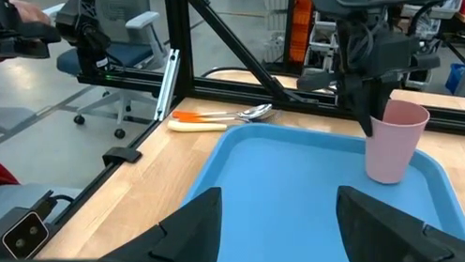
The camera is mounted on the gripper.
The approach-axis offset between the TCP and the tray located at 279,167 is 34.5 centimeters.
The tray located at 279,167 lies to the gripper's right.
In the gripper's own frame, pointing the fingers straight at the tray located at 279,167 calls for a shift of 3.8 centimeters to the right and 14.7 centimeters down.
